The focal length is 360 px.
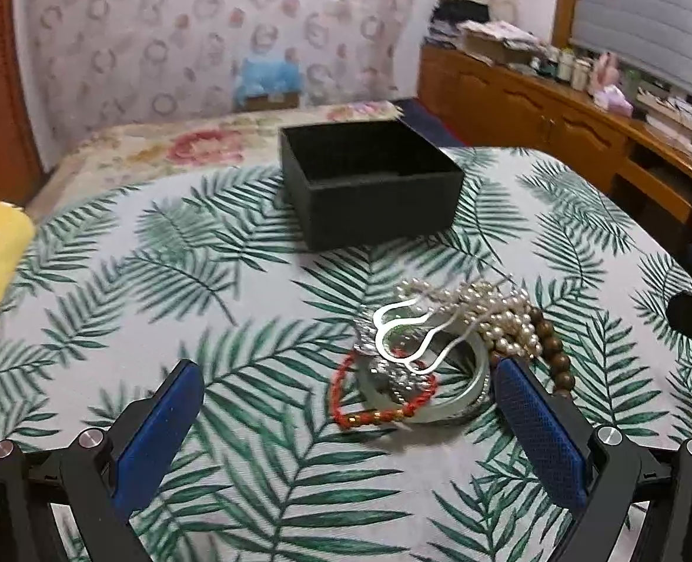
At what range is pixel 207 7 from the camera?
1.432 metres

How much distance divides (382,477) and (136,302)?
19.8 centimetres

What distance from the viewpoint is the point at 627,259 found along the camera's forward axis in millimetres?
289

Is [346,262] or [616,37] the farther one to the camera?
[616,37]

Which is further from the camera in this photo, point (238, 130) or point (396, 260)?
point (238, 130)

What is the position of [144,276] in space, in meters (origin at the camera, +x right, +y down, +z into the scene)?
(-0.155, -0.002, 0.248)

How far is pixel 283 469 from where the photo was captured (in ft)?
0.518

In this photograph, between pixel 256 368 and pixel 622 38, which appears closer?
pixel 256 368

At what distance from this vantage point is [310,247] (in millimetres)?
272

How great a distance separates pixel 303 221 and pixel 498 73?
1.700 metres

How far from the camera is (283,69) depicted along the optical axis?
5.880 feet

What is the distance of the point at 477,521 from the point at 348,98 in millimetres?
2273

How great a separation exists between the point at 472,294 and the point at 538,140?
148.6cm

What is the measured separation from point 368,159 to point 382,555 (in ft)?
1.116

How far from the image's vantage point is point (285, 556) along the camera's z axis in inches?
4.94

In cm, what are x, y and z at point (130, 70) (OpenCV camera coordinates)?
(-120.8, -114.3, 149.7)

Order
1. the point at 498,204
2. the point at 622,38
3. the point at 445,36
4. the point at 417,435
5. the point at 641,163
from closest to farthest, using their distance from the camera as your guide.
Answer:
1. the point at 417,435
2. the point at 498,204
3. the point at 641,163
4. the point at 622,38
5. the point at 445,36

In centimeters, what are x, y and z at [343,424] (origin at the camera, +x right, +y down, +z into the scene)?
(-0.1, 7.4, 17.6)

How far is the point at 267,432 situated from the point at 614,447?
156mm

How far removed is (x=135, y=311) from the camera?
8.75 inches

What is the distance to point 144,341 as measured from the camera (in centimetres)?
20.6

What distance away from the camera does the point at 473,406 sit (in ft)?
0.600

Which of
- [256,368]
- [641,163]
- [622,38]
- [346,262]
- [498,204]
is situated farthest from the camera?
[622,38]
